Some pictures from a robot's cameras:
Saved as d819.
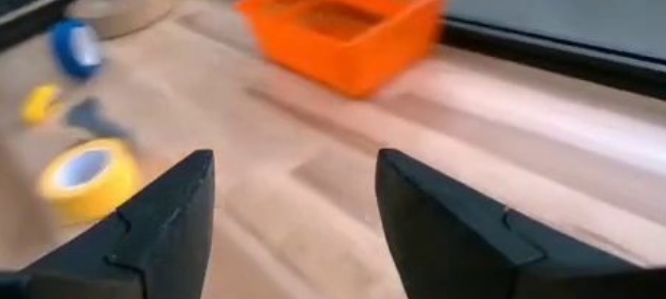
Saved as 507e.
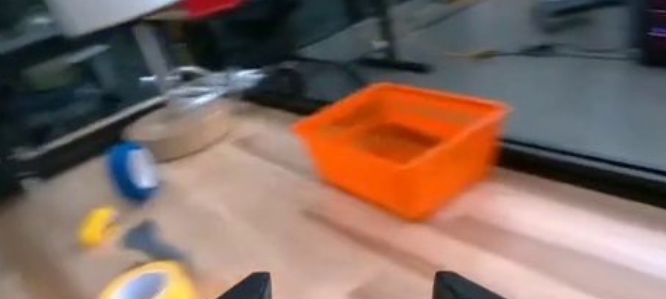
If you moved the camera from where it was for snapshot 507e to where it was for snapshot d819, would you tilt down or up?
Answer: down
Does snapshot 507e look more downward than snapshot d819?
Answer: no
